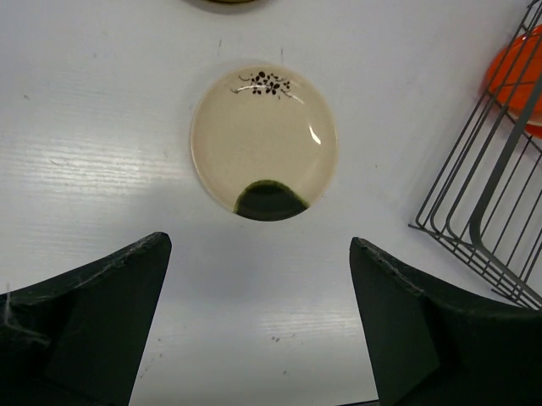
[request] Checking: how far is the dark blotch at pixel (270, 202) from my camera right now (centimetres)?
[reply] 32.9
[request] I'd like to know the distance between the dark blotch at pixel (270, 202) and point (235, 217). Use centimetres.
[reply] 3.8
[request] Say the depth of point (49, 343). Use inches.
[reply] 2.8
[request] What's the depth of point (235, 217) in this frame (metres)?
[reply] 0.324
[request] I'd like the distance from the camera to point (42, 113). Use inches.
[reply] 10.5
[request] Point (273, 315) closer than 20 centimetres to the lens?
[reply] No
